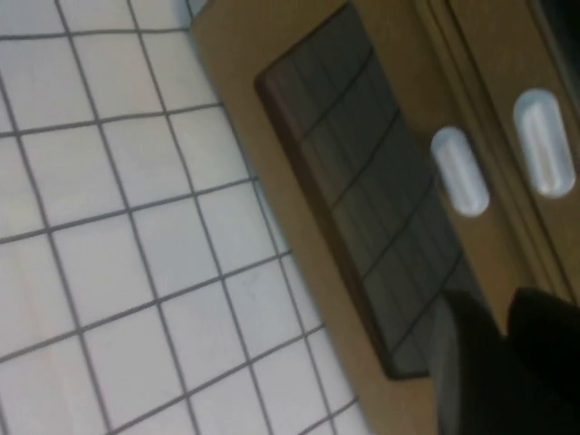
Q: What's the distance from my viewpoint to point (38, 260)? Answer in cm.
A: 26 cm
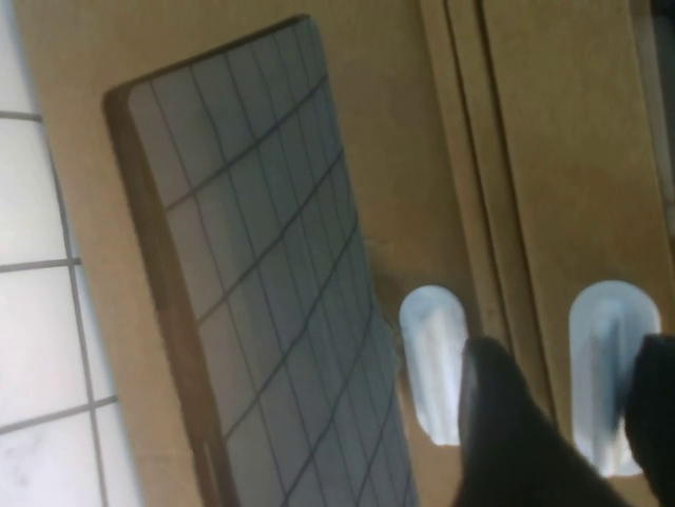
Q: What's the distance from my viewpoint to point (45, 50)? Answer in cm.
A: 20 cm
